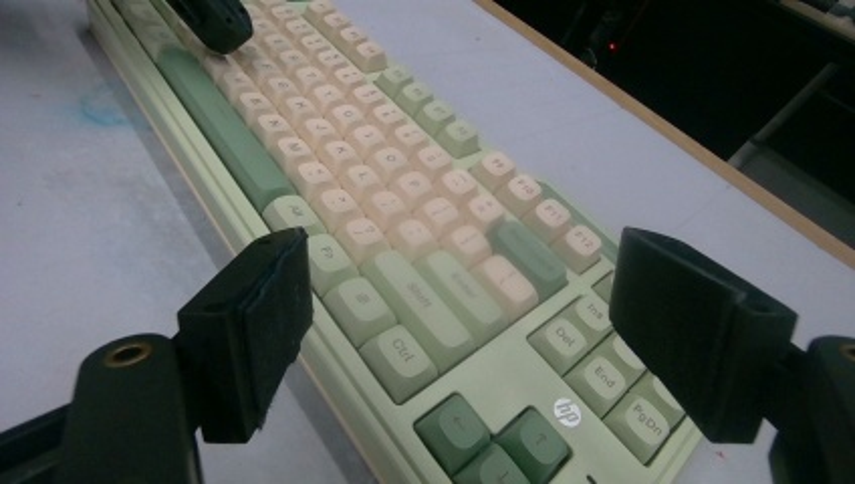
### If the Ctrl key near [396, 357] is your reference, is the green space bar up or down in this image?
up

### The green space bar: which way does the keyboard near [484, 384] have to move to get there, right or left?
left

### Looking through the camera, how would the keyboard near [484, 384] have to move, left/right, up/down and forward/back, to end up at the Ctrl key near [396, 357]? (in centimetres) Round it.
left 3 cm, up 1 cm, back 1 cm

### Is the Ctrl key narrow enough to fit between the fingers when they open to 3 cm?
yes

